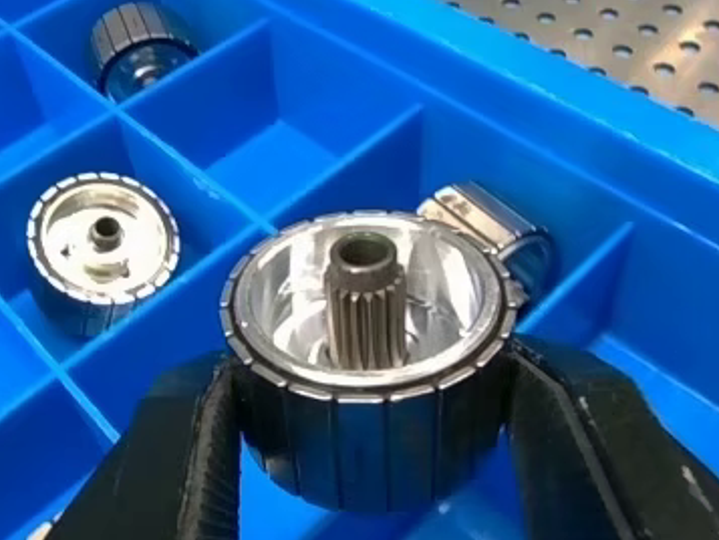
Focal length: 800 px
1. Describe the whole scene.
A dark gripper holds a shiny, cup-shaped metal part with a ridged post in its centre. Below it is a blue tray divided into compartments, some holding similar metal parts and others empty. A perforated metal surface is visible at the top right.
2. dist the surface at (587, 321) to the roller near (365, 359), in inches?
3.0
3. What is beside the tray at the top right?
A metal surface with rows of small holes is next to the tray.
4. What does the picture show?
A gripper is holding a shiny round metal part above a blue divided tray containing more metal parts.
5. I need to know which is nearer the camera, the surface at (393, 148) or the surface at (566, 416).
surface at (566, 416)
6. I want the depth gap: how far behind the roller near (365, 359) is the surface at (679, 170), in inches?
1.7
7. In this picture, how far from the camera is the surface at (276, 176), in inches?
8.3
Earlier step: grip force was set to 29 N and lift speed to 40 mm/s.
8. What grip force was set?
The grip force was set to 29 N.
